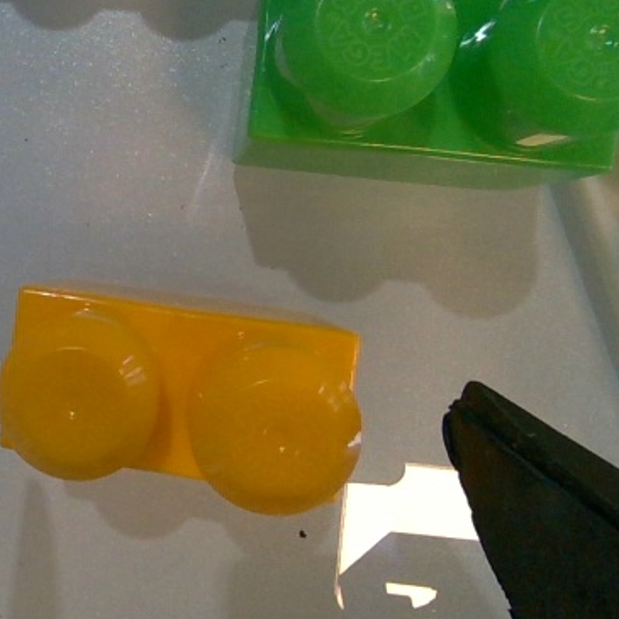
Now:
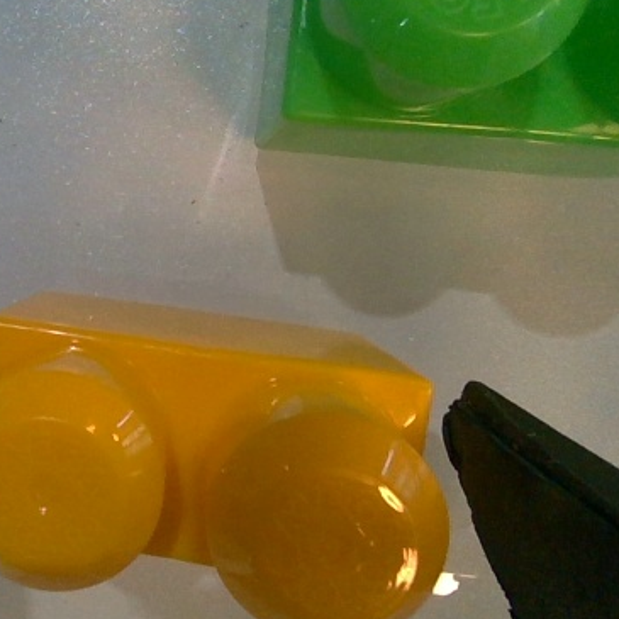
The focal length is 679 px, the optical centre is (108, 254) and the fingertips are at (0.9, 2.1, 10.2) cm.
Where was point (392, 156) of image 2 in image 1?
[335, 171]
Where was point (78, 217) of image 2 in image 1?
[88, 219]
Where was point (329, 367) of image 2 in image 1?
[285, 325]
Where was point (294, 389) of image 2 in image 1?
[258, 340]
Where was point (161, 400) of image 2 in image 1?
[155, 350]
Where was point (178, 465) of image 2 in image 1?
[168, 396]
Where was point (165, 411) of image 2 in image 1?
[158, 357]
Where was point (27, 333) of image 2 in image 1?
[53, 298]
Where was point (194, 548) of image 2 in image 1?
[182, 460]
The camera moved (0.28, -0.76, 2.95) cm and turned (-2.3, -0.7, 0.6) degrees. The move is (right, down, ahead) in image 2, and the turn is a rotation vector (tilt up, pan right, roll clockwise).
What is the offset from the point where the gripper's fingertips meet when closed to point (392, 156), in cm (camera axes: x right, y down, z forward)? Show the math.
In image 1: (335, 171)
Lens distortion: small
With the camera's turn undone = (335, 171) rotated by (2.3, 0.7, -0.6) degrees = (345, 140)
Disparity in x = 345 - 392 = -47 px
Pixels from centre = 345 - 108 = 237 px
Depth = (focal length * move right - pixels from centre * move ahead) / disparity = (679 * 0.28 - 237 * 2.95) / (-47) = (190.12 - 699.15) / (-47) = -509.03 / (-47) = 10.8 cm
Right of the camera = (x - centre x) * depth / focal length = (392 - 108) * 10.8 / 679 = 4.5 cm
Down from the camera = (y - centre y) * depth / focal length = (156 - 254) * 10.8 / 679 = -1.6 cm
Offset = (right, down, depth) - fingertips = (4.5, -1.6, 10.8) - (0.9, 2.1, 10.2) = (3.6, -3.7, 0.6) cm
Would the fingertips close on that exact spot? no
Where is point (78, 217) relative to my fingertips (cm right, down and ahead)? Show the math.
In image 1: (88, 219)
Lens distortion: small
With the camera's turn undone = (88, 219) rotated by (2.3, 0.7, -0.6) degrees = (96, 192)
Disparity in y = 192 - 217 = -25 px
Pixels from centre = 192 - 254 = -62 px
Depth = (focal length * move down - pixels from centre * move ahead) / disparity = (679 * (-0.76) - (-62) * 2.95) / (-25) = (-516.04 - (-182.9)) / (-25) = -333.14 / (-25) = 13.3 cm
Right of the camera = (x - centre x) * depth / focal length = (78 - 108) * 13.3 / 679 = -0.6 cm
Down from the camera = (y - centre y) * depth / focal length = (217 - 254) * 13.3 / 679 = -0.7 cm
Offset = (right, down, depth) - fingertips = (-0.6, -0.7, 13.3) - (0.9, 2.1, 10.2) = (-1.5, -2.8, 3.1) cm
Would the fingertips close on that exact spot? no
